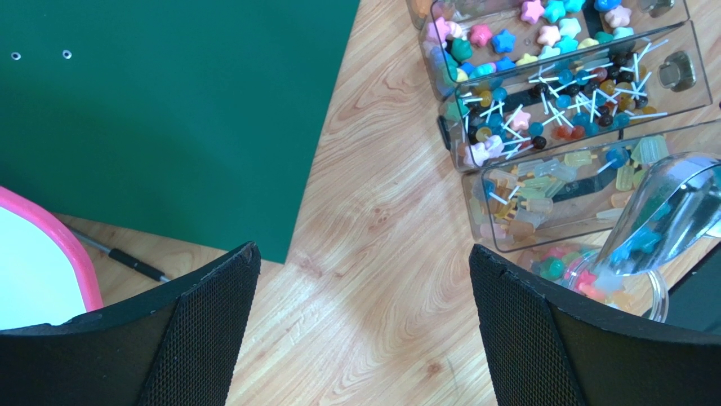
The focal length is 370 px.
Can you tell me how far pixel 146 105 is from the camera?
0.333m

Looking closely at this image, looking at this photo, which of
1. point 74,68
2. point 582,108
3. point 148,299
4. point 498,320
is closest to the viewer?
point 148,299

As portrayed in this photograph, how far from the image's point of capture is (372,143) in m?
0.384

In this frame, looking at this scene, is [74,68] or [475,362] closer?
[74,68]

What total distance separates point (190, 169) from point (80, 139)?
3.57 inches

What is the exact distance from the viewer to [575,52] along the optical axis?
333mm

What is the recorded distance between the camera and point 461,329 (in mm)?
387

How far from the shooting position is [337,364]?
38.1cm

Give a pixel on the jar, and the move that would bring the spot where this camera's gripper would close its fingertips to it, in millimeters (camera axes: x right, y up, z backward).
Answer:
[592,276], offset (184, -37, -144)

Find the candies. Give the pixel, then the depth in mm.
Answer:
[542, 101], 383 mm

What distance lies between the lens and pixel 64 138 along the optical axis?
312 millimetres

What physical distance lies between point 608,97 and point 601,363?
396 millimetres

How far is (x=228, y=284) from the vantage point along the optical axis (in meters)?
0.115

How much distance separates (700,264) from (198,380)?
0.512 m

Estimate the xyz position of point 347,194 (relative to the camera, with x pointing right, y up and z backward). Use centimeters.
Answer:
(-1.9, 1.2, -38.2)

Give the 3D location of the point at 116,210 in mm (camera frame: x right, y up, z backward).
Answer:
(-225, -3, -328)

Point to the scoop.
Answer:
(668, 211)

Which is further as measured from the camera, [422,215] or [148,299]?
[422,215]

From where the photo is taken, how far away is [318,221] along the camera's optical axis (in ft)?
1.249

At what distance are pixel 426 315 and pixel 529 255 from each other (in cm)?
12.4
